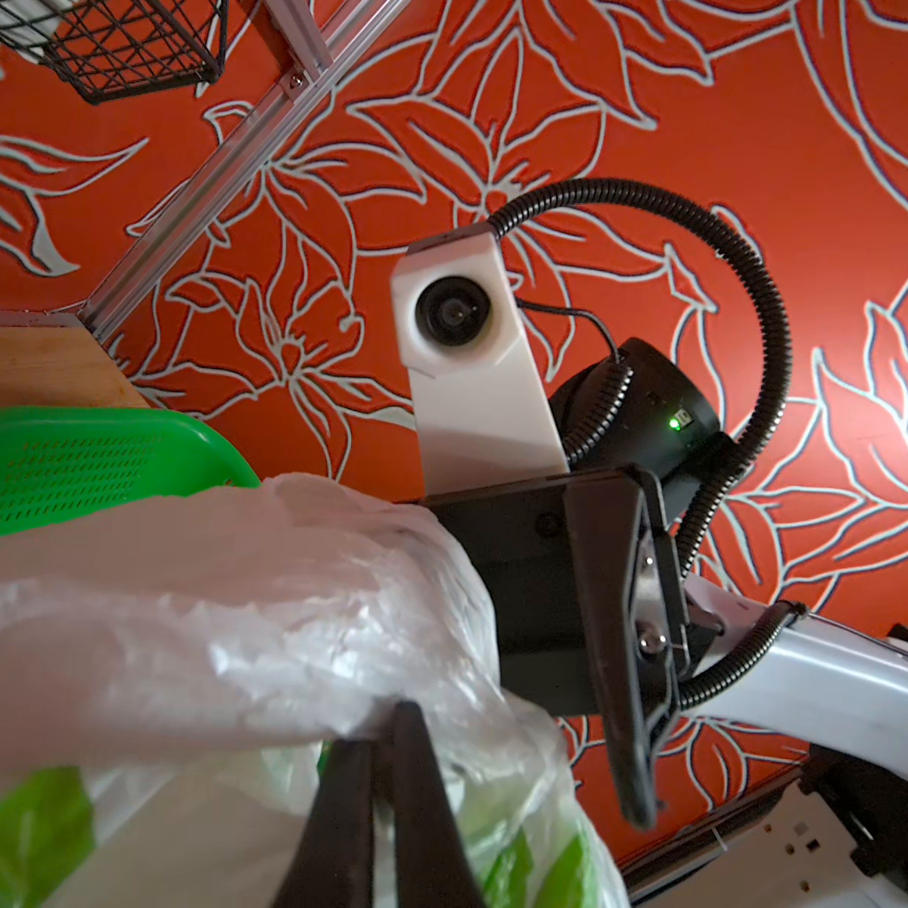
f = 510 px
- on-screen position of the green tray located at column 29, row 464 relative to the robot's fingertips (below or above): above
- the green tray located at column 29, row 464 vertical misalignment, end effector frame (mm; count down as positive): 77
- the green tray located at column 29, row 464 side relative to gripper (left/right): left
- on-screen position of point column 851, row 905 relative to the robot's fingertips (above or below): below
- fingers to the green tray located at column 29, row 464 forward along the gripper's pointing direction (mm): 230
